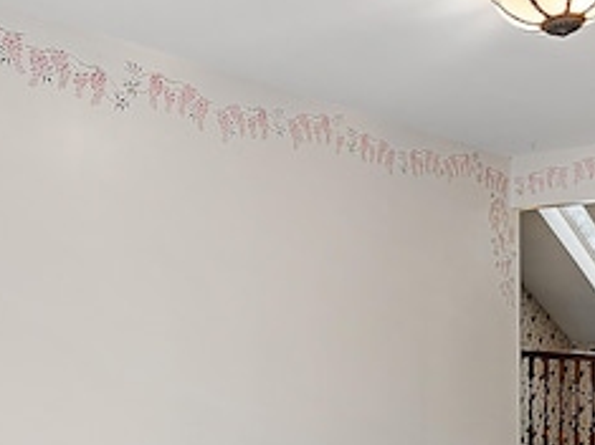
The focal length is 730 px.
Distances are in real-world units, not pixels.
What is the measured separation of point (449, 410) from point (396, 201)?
1298 millimetres

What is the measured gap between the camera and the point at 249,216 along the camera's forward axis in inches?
129

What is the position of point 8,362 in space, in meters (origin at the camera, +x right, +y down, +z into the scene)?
(-0.96, 0.49, 2.52)

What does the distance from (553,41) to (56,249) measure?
1.95 meters

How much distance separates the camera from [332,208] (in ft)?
11.9

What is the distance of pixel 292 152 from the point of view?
3484 mm

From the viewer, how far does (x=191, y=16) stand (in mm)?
2660

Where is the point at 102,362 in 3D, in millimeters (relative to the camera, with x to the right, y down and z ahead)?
(-710, 534, 2731)

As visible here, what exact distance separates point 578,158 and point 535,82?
1425 millimetres

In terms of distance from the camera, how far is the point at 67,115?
2.77 metres

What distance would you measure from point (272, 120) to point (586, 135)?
192 cm

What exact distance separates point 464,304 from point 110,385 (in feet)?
7.74

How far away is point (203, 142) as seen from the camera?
3143 millimetres

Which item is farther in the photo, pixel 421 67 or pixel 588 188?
pixel 588 188

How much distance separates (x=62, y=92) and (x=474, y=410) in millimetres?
2975

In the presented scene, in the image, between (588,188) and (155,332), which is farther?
(588,188)

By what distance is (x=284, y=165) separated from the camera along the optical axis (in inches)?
136

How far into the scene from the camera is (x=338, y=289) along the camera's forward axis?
142 inches

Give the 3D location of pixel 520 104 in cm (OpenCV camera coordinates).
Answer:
(111, -56, 359)

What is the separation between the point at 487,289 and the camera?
4.52 metres
